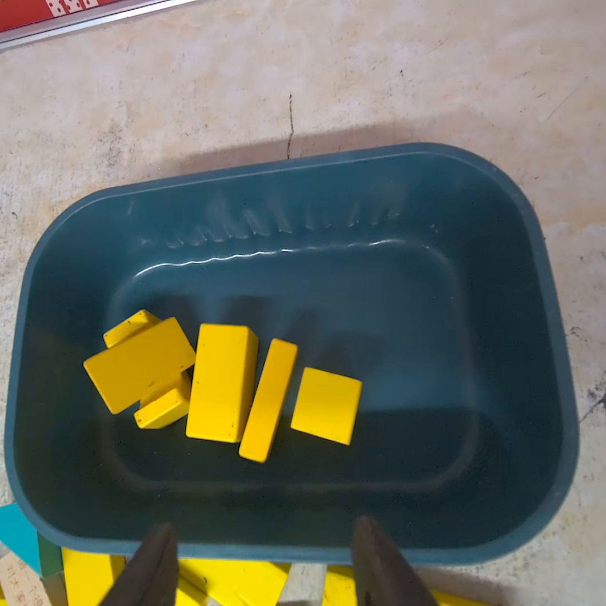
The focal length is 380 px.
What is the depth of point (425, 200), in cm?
19.9
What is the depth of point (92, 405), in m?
0.233
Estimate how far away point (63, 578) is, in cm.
22.8
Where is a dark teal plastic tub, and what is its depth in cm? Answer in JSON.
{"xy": [372, 255], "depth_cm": 23.3}
